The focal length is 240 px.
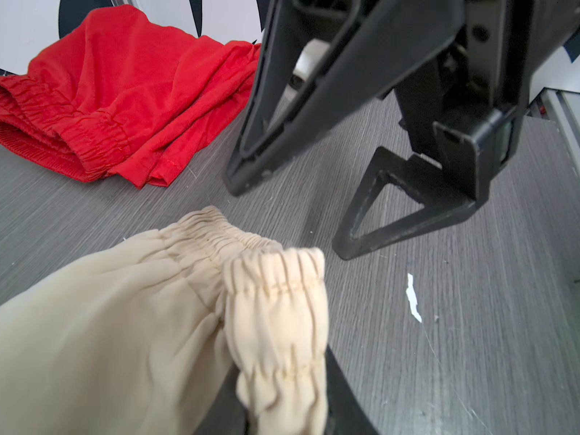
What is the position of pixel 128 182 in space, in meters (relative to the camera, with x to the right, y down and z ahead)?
(-0.178, -0.036, 0.259)

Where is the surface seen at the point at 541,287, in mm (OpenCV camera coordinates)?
(204, 53, 208)

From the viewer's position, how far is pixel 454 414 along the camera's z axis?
161mm

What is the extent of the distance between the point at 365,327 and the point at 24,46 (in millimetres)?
607

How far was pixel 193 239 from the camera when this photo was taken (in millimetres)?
164

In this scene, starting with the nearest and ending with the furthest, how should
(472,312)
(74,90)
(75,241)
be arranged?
(472,312) → (75,241) → (74,90)

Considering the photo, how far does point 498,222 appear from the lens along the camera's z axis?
242 mm

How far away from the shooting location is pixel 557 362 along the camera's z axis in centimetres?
17.9

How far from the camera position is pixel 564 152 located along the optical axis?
0.985ft

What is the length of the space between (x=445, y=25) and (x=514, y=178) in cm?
29.4

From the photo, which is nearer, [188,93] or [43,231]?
[43,231]

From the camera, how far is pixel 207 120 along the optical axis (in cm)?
29.1

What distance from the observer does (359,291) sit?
0.202 meters

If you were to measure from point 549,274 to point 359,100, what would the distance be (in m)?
0.257

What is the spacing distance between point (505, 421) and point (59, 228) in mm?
377

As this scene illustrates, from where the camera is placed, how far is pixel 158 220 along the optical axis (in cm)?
23.4

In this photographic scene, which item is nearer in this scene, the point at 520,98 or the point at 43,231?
the point at 520,98

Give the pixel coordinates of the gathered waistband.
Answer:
(276,301)
